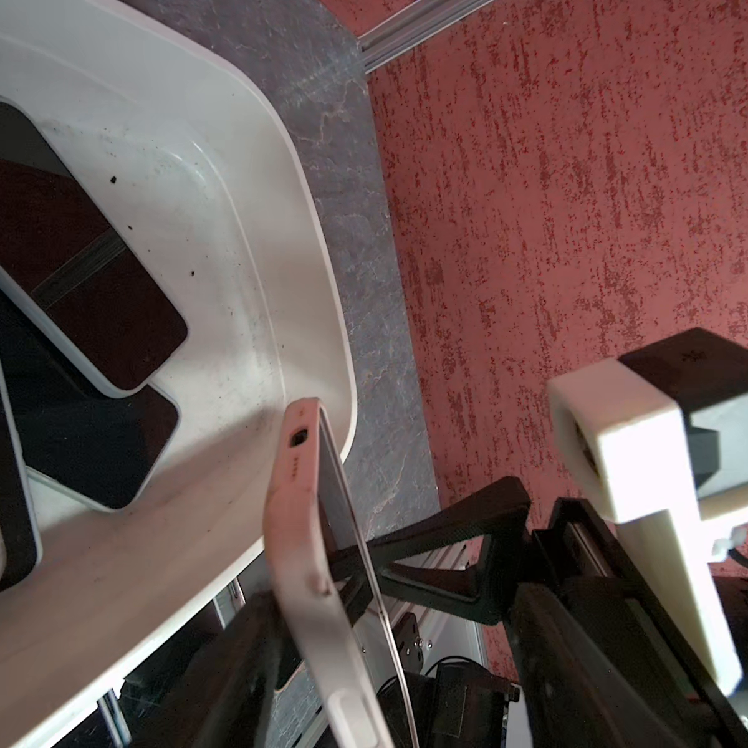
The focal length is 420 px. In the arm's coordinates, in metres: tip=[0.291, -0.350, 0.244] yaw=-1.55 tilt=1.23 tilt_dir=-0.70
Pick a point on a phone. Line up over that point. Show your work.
Phone: pixel (304, 518)
Spot straight below the gripper: (0, 566)
Offset right in the image ≈ -0.021 m (measured parallel to the ground, though from here the point appears right of the landing spot)
Offset up in the image ≈ 0.018 m
Image right, in the arm's axes = (cos(yaw), sin(yaw)) = (cos(-1.55), sin(-1.55)) = (0.021, -1.000)
Image up, in the arm's axes = (-sin(yaw), cos(yaw)) = (1.000, 0.021)
Move = offset right × image right + offset up × image up = -0.021 × (0.021, -1.000) + 0.018 × (1.000, 0.021) = (0.018, 0.021) m
Goal = tip + move = (0.291, -0.350) + (0.018, 0.021) = (0.309, -0.329) m
Distance to move = √(0.018² + 0.021²) = 0.028 m
Already lined up (within 0.02 m)? 0.028 ≥ 0.02, so no
